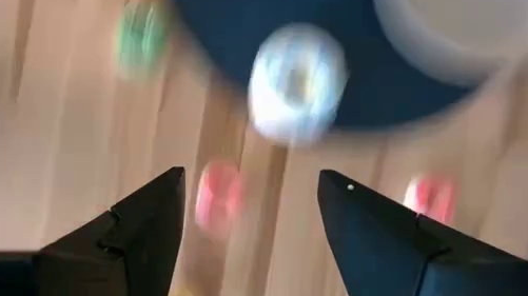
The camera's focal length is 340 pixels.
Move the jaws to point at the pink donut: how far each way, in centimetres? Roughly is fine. left by 2, down by 12
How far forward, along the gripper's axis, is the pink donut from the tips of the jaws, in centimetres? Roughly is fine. 20
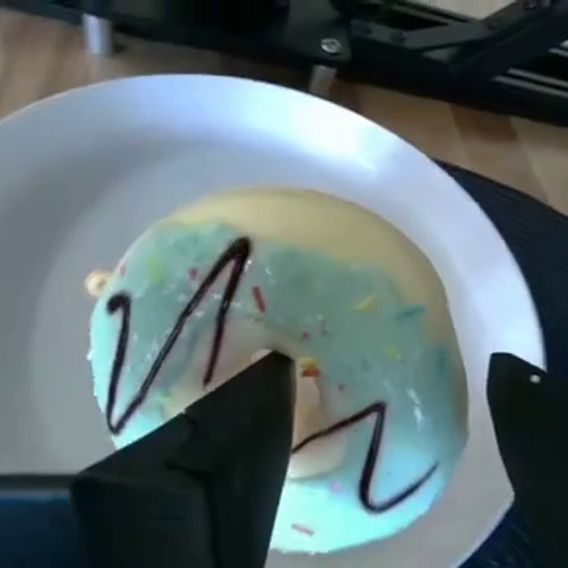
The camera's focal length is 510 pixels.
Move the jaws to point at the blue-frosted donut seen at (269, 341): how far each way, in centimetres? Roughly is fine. left by 3, up by 1
